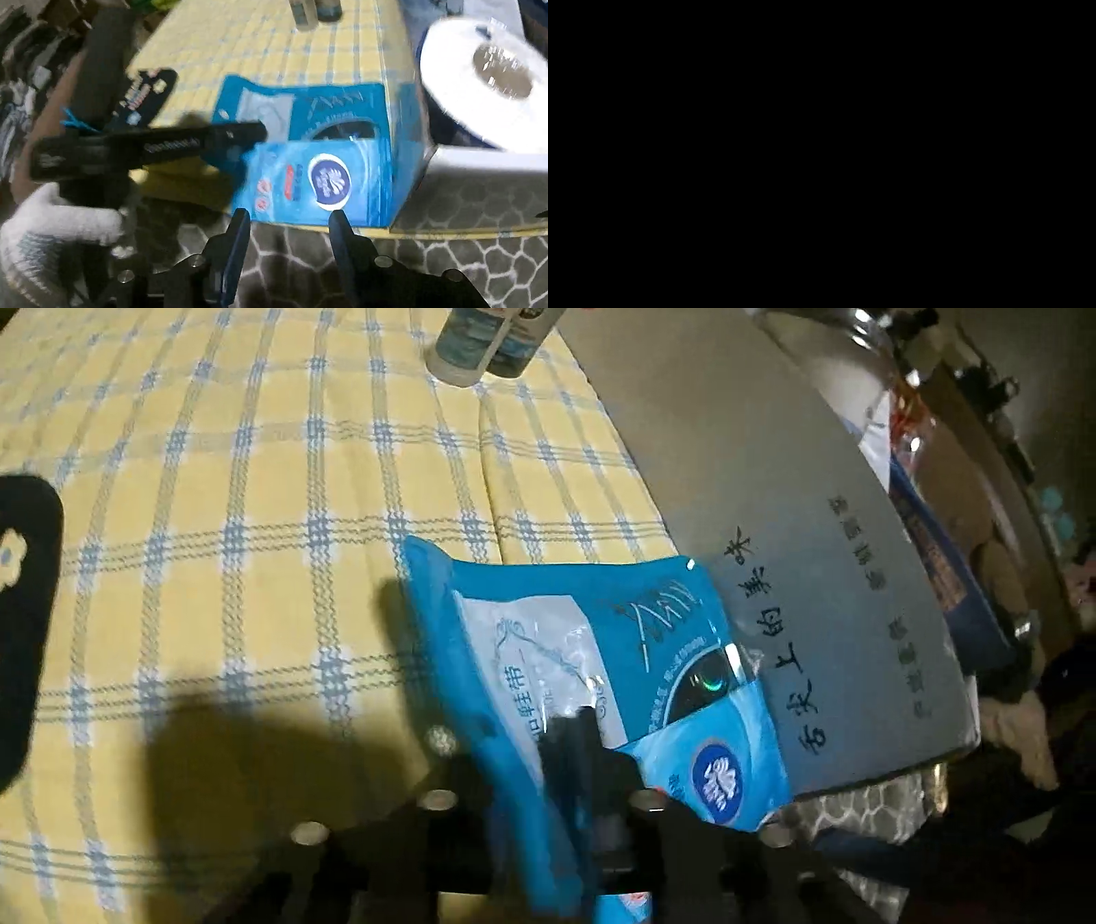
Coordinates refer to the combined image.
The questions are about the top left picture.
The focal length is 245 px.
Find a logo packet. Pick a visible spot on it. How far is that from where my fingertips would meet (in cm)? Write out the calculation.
Where the fingertips would meet: at (291, 217), depth ≈ 12.9 cm
Logo packet: at (318, 185), depth ≈ 18.1 cm
Ahead = object depth - fingertip depth = 18.1 - 12.9 = 5.2 cm
Right of the fingertips ≈ 2.1 cm
Down from the fingertips ≈ -1.1 cm
Total distance = √(ahead² + right² + down²) = √(5.2² + 2.1² + (-1.1)²) = 5.7 cm
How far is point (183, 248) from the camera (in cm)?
19.1
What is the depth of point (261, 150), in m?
0.205
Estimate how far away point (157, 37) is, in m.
0.438
